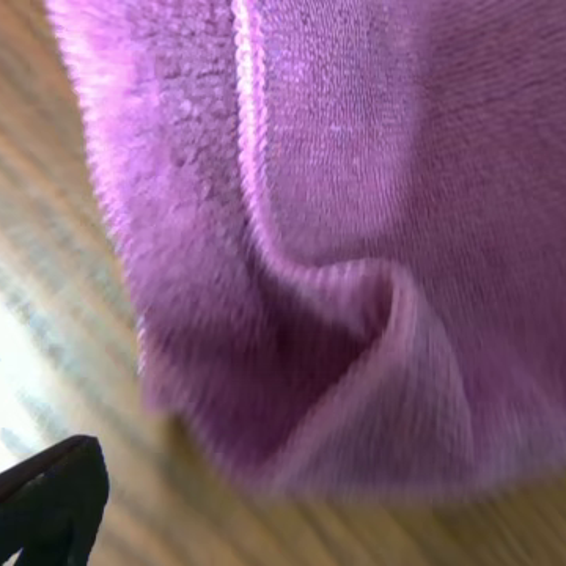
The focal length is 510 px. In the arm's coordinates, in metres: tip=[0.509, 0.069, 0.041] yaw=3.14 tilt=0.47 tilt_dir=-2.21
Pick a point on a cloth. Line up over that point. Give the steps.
Cloth: at (382, 164)
Spot straight below the gripper: (283, 394)
Offset right in the picture ≈ 0.027 m
Offset up in the picture ≈ 0.063 m
Picture right, in the arm's axes = (cos(yaw), sin(yaw)) = (cos(3.14), sin(3.14)) = (-1.000, 0.002)
Picture up, in the arm's axes = (-sin(yaw), cos(yaw)) = (-0.002, -1.000)
Move = offset right * picture right + offset up * picture up = 0.027 * (-1.000, 0.002) + 0.063 * (-0.002, -1.000) = (-0.027, -0.063) m
New position = tip + move = (0.509, 0.069) + (-0.027, -0.063) = (0.482, 0.006) m
Distance to move = sqrt((-0.027)^2 + (-0.063)^2) = 0.069 m
Lined up already (within 0.02 m)? 0.069 >= 0.02, so no
